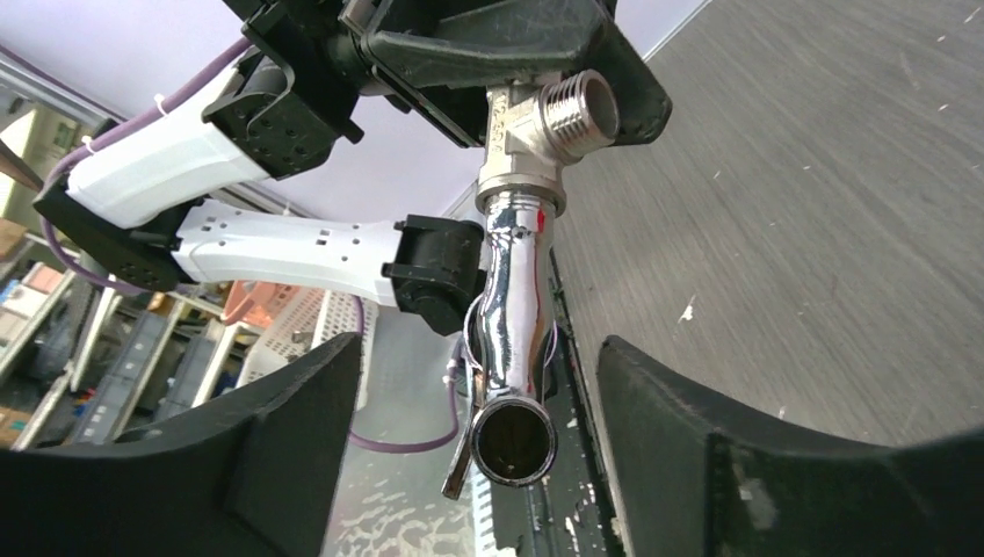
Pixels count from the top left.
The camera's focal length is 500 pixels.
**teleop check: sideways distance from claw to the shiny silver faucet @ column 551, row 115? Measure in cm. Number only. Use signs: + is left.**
-2.0

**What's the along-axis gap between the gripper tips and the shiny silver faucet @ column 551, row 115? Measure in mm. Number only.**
34

